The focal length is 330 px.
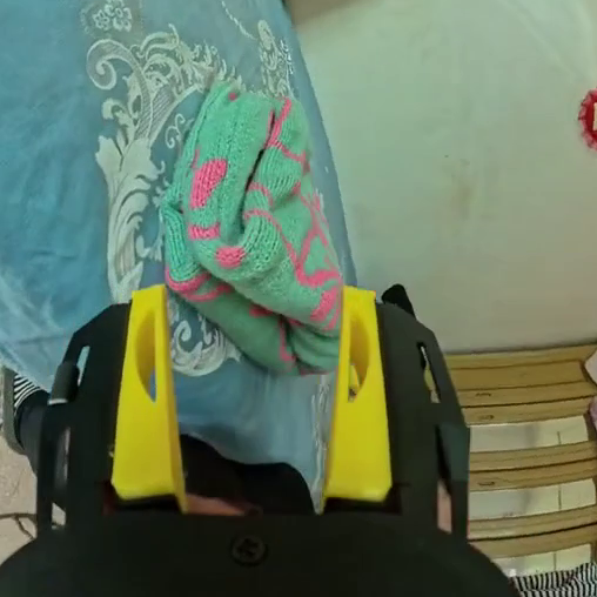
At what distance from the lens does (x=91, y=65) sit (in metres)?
0.188

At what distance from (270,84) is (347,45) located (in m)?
0.507

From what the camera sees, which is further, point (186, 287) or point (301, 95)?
point (301, 95)

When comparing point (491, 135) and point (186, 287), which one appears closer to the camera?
point (186, 287)

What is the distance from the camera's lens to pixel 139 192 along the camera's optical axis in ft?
0.815

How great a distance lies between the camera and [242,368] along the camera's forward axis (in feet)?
1.368

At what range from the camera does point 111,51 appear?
8.14 inches

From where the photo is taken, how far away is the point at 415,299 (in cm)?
182.9

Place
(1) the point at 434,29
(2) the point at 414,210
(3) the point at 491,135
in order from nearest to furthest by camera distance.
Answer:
(1) the point at 434,29, (3) the point at 491,135, (2) the point at 414,210

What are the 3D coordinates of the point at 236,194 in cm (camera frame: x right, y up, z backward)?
(-4.9, 8.5, -25.7)

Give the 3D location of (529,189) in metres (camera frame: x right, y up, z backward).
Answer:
(1.001, 0.452, -1.193)

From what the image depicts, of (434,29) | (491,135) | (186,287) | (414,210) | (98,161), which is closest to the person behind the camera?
(98,161)

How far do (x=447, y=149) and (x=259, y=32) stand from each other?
86.2cm

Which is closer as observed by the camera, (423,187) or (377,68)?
(377,68)

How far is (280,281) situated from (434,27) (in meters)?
1.103

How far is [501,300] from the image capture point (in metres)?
1.734

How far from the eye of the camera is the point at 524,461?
1600 millimetres

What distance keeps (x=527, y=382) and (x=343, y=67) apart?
207.6 centimetres

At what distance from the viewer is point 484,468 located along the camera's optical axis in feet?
5.452

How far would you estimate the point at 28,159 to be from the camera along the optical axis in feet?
0.487

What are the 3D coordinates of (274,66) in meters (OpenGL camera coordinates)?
(-0.038, 0.535, -0.652)

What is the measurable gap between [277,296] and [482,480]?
2043 millimetres

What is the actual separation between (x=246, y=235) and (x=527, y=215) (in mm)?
1538
